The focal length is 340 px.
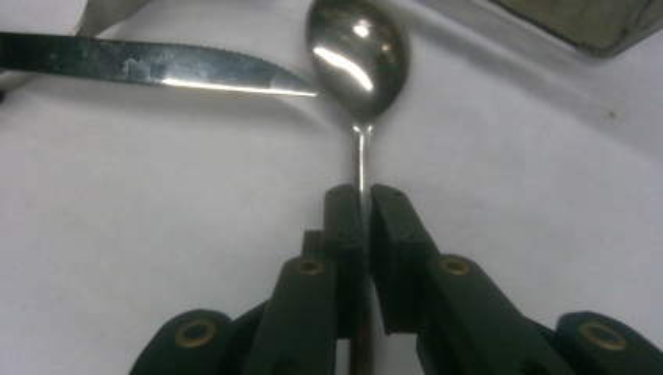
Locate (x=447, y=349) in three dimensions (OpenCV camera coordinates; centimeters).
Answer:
(2.0, 2.7, 5.6)

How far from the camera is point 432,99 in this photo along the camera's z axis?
0.395 feet

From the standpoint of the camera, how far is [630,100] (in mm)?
120

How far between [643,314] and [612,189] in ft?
0.139

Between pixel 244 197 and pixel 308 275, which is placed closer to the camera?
pixel 308 275

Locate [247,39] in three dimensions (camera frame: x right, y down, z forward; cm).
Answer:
(-3.0, -5.3, 12.3)

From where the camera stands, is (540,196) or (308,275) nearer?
(308,275)

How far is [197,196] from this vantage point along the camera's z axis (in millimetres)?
116

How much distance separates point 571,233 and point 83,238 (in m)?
0.166

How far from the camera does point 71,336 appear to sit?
0.110 metres

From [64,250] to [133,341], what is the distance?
3.8cm

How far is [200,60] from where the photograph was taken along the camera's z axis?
0.344 ft

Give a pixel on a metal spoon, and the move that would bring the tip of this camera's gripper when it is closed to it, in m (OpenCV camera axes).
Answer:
(360, 53), offset (-0.001, -0.043, -0.021)

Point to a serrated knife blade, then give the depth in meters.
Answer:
(155,66), 0.105 meters

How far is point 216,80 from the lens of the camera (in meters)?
0.105

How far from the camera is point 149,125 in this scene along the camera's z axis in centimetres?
11.9

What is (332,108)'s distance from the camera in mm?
120

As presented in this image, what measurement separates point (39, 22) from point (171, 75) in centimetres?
6.4
